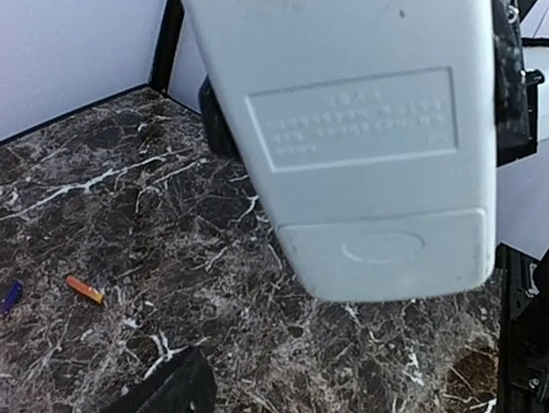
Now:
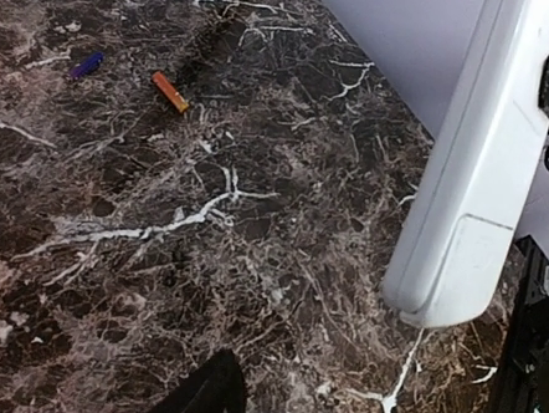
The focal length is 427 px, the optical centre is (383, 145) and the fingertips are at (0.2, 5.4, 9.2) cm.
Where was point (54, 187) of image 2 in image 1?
[21, 409]
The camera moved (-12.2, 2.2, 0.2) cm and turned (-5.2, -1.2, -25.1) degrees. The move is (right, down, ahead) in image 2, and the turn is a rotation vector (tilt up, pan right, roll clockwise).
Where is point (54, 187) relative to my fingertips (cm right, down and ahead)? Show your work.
Match in image 1: (21, 409)
Lens distortion: too large to triangulate
Depth ≈ 22.1 cm
Right of the camera ≈ -21.6 cm
Down from the camera ≈ 2.7 cm
From the fingertips = (right, down, depth) − fingertips = (-21.6, 2.7, 22.1) − (0.2, 5.4, 9.2) = (-21.8, -2.7, 12.9) cm
Would the fingertips close on that exact spot? no
